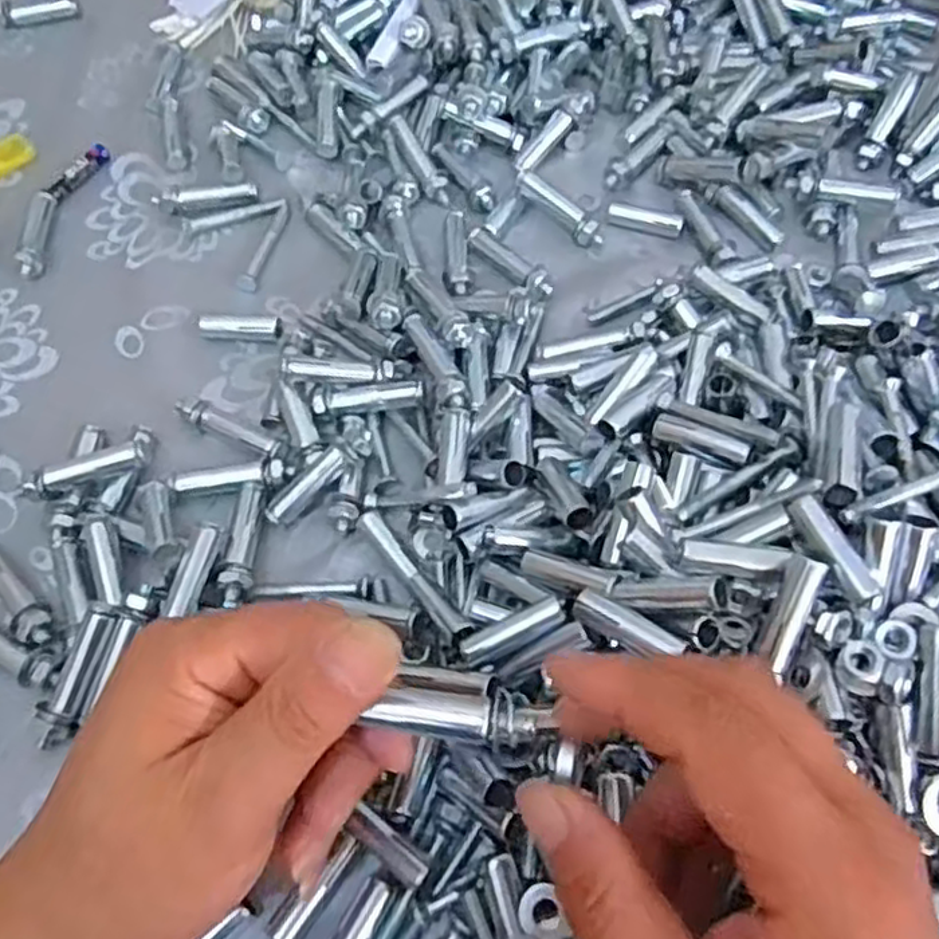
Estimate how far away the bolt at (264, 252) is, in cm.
44.5
